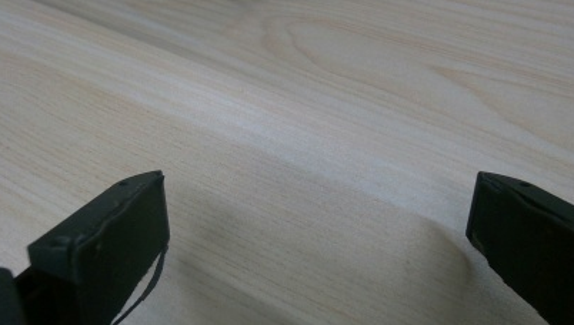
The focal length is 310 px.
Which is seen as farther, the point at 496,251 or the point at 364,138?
the point at 364,138

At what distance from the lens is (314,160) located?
0.117 meters

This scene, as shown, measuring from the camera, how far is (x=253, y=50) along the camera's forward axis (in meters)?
0.146

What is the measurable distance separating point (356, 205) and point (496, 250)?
43mm

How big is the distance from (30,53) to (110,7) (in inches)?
1.76

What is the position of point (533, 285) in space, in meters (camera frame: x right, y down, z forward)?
(0.053, 0.027, 0.066)

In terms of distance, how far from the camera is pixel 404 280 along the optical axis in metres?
0.097

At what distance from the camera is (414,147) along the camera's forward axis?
0.388ft

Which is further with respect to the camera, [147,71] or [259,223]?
[147,71]

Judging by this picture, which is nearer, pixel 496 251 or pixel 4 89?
pixel 496 251

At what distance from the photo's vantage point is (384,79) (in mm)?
135

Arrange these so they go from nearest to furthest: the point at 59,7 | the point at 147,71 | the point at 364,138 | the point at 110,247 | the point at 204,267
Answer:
the point at 110,247 → the point at 204,267 → the point at 364,138 → the point at 147,71 → the point at 59,7

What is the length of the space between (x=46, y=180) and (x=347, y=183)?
11.3cm

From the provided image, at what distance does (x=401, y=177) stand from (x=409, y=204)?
0.034 ft

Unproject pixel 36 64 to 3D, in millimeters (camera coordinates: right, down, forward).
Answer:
(-119, -46, 146)

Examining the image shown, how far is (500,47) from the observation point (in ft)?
0.463

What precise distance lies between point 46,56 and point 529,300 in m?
0.205

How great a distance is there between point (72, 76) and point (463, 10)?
0.631 ft

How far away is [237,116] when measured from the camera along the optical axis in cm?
12.8

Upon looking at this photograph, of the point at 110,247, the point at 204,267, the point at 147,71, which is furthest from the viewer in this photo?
the point at 147,71

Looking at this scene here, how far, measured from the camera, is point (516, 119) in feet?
0.402

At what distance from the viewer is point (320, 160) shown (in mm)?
117

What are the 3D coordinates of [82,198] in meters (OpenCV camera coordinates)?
(-0.075, 0.013, 0.113)
